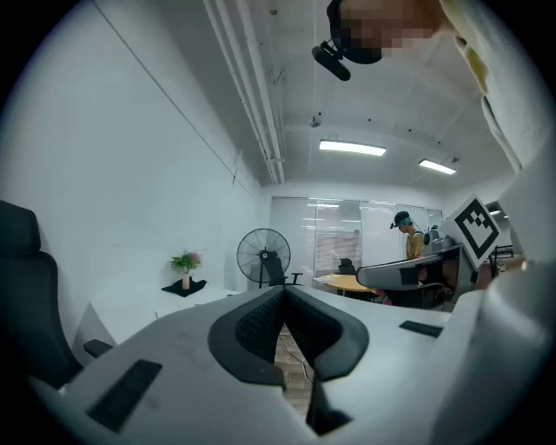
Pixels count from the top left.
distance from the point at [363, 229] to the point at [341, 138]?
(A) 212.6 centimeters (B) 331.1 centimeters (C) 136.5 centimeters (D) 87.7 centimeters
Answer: A
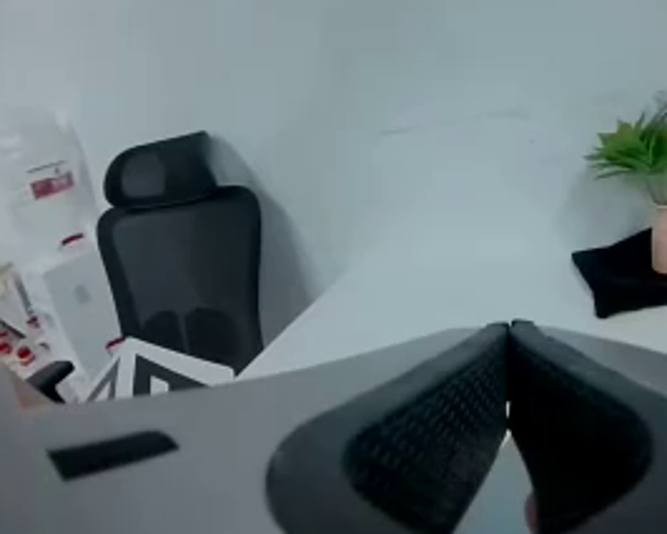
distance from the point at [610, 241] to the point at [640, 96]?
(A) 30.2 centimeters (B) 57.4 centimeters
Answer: A
